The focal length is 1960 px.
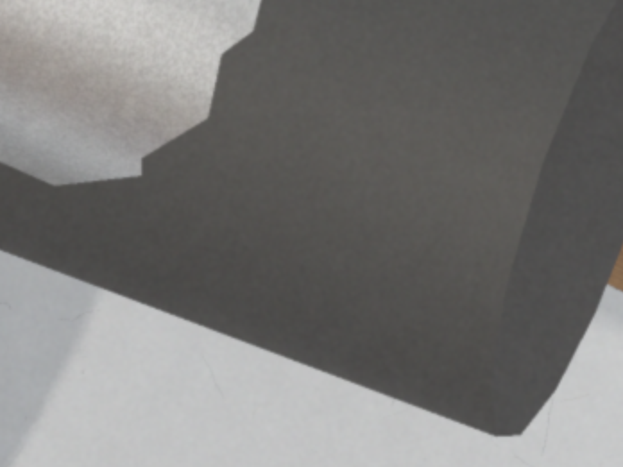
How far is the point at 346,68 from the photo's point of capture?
29.1 cm

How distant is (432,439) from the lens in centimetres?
56.0

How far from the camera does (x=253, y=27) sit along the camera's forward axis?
0.30 meters

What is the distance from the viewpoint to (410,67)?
0.29m

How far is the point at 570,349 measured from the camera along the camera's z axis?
0.35 meters

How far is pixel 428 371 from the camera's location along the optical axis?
0.30m

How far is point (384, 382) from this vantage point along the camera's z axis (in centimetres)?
31.4

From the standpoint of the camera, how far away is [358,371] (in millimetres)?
315

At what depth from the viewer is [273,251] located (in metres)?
0.30
